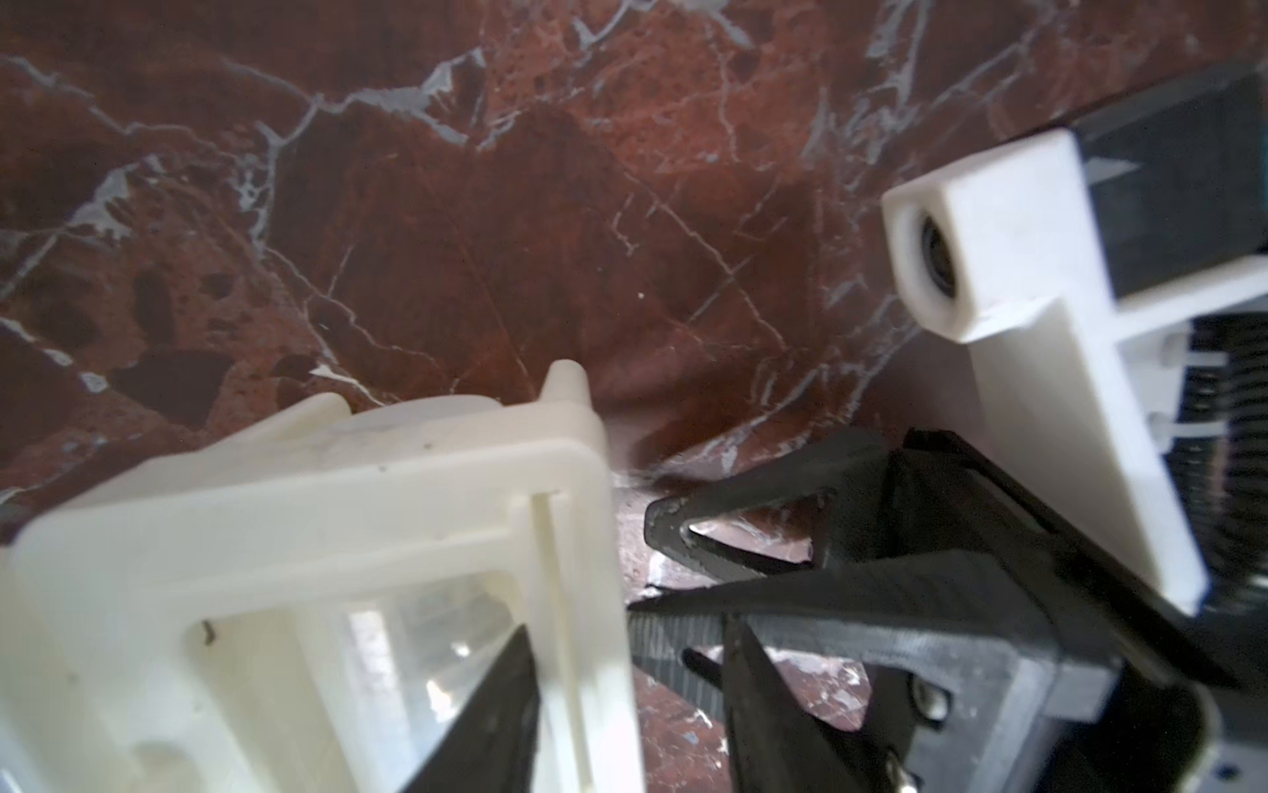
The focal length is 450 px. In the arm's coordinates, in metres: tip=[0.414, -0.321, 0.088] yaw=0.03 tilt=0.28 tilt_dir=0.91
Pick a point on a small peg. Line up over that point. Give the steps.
Small peg: at (569, 374)
Going straight down, the gripper lands at: (626, 618)
Gap right in the picture ~ -0.009 m
Gap up in the picture ~ 0.042 m
Picture right, in the arm's axes = (cos(yaw), sin(yaw)) = (cos(0.03), sin(0.03)) = (1.000, 0.030)
Picture up, in the arm's axes = (-sin(yaw), cos(yaw)) = (-0.030, 1.000)
Move = gap right * picture right + gap up * picture up = -0.009 * (1.000, 0.030) + 0.042 * (-0.030, 1.000) = (-0.010, 0.042) m
Goal = tip + move = (0.414, -0.321) + (-0.010, 0.042) = (0.404, -0.279) m
Distance to move = sqrt((-0.010)**2 + 0.042**2) = 0.043 m
Lined up already (within 0.02 m)? 0.043 >= 0.02, so no
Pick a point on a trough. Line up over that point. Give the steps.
Trough: at (310, 503)
Going straight down, the gripper lands at: (626, 618)
Gap right in the picture ~ -0.053 m
Gap up in the picture ~ 0.040 m
Picture right, in the arm's axes = (cos(yaw), sin(yaw)) = (cos(0.03), sin(0.03)) = (1.000, 0.030)
Picture up, in the arm's axes = (-sin(yaw), cos(yaw)) = (-0.030, 1.000)
Move = gap right * picture right + gap up * picture up = -0.053 * (1.000, 0.030) + 0.040 * (-0.030, 1.000) = (-0.054, 0.038) m
Goal = tip + move = (0.414, -0.321) + (-0.054, 0.038) = (0.360, -0.283) m
Distance to move = sqrt((-0.054)**2 + 0.038**2) = 0.066 m
Lined up already (within 0.02 m)? 0.066 >= 0.02, so no
